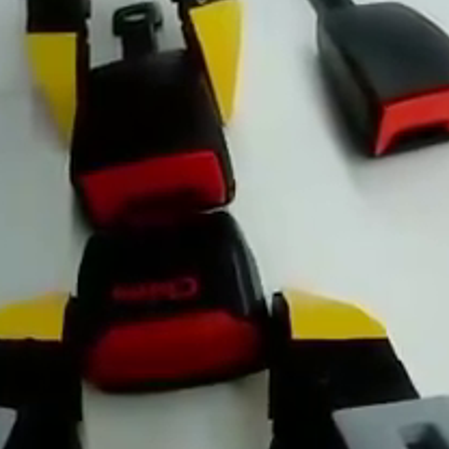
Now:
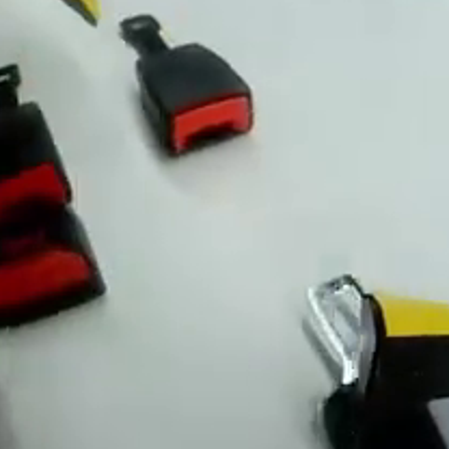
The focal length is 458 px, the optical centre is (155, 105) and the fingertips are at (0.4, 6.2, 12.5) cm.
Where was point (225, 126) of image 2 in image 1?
[443, 124]
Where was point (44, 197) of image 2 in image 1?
[196, 194]
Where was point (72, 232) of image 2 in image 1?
[233, 254]
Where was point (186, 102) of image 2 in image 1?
[403, 87]
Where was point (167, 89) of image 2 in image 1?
[373, 65]
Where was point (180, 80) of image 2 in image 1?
[388, 55]
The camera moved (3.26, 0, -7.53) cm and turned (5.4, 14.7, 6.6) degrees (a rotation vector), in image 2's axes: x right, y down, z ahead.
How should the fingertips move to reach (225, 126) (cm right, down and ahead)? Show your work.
Match in image 1: (443, 124)
Lens distortion: too large to triangulate
Estimated depth: about 25.1 cm
Right of the camera = (x - centre x) * depth / focal length = (225 - 155) * 25.1 / 458 = 3.8 cm
Down from the camera = (y - centre y) * depth / focal length = (126 - 105) * 25.1 / 458 = 1.2 cm
Offset = (right, down, depth) - fingertips = (3.8, 1.2, 25.1) - (0.4, 6.2, 12.5) = (3.4, -5.0, 12.6) cm
Would closing now pinch that exact spot? no
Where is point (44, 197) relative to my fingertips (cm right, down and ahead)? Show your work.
Match in image 1: (196, 194)
Lens distortion: small
With the camera's turn undone = (196, 194) rotated by (-5.4, -14.7, -6.6) degrees = (90, 242)
Shift in x = 90 - 44 = 46 px
Pixels from centre = 90 - 155 = -65 px
Depth = (focal length * move right - pixels from centre * move ahead) / shift = (458 * 3.26 - (-65) * (-7.53)) / 46 = (1493.08 - 489.45) / 46 = 1003.63 / 46 = 21.8 cm
Right of the camera: about -5.5 cm
Down from the camera: about 4.5 cm
Offset = (right, down, depth) - fingertips = (-5.5, 4.5, 21.8) - (0.4, 6.2, 12.5) = (-5.9, -1.7, 9.3) cm
Would closing now pinch that exact spot? no
